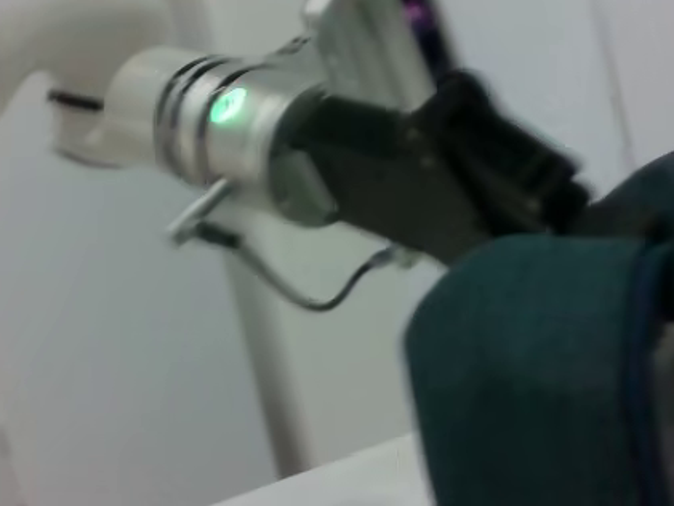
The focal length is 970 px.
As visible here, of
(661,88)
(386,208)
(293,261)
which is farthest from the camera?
(293,261)

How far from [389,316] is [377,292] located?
1.25 inches

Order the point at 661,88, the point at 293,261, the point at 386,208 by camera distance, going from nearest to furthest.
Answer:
the point at 386,208 < the point at 661,88 < the point at 293,261

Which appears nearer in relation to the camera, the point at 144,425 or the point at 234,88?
the point at 234,88

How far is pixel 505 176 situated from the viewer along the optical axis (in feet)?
1.093

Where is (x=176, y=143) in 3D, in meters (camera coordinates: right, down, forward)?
(-0.070, -0.048, 0.423)

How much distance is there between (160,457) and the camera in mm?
1333

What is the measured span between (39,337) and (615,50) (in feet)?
2.973

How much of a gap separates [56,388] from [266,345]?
29.1 centimetres

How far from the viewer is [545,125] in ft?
2.452

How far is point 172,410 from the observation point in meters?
1.337

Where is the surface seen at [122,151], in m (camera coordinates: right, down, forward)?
(-0.101, -0.048, 0.458)

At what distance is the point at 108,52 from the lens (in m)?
0.463

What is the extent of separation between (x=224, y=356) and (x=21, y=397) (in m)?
0.277

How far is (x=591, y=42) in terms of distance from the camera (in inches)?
26.77

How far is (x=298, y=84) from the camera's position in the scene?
394 mm

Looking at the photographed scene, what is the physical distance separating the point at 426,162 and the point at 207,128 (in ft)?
0.354

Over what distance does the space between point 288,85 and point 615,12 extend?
1.125 feet

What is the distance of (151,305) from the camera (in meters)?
1.332

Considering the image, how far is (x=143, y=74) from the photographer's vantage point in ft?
1.447

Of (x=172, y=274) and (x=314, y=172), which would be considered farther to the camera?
(x=172, y=274)

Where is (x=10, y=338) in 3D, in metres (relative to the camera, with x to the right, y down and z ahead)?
(-0.439, 0.115, 1.298)
